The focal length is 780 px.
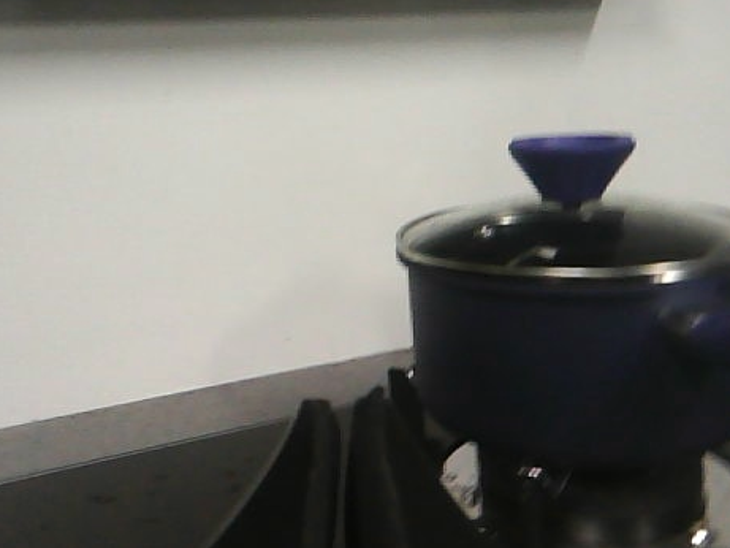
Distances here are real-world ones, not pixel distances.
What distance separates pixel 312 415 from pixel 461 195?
0.551m

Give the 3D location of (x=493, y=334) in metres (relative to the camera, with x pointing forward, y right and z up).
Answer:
(0.328, 0.053, -0.025)

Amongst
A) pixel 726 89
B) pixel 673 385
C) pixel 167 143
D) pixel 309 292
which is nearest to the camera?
pixel 673 385

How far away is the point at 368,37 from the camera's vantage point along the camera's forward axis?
1.918ft

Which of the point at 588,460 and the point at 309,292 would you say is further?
the point at 309,292

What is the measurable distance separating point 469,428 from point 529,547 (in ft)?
0.195

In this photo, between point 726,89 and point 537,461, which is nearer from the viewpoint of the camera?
point 537,461

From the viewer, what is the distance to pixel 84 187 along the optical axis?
54.1cm

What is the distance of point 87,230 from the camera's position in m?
0.548

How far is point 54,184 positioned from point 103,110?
0.202ft

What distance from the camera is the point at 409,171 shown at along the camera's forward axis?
0.623 m

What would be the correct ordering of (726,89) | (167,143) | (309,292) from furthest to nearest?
(726,89)
(309,292)
(167,143)

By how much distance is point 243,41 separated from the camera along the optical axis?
0.552 metres

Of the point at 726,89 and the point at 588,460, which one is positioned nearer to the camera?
the point at 588,460

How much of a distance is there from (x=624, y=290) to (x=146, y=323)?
382 mm

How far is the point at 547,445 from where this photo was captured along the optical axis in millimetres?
333

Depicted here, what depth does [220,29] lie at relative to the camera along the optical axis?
1.786 ft

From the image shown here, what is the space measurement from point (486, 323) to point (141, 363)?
339 millimetres

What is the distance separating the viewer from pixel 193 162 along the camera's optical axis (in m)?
0.563

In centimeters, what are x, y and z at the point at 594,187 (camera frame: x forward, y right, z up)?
(35.3, 10.3, 3.9)

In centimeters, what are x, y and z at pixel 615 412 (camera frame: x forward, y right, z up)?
(32.0, 10.0, -5.5)

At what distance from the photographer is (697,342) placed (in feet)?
0.991

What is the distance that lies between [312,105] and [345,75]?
0.035 meters
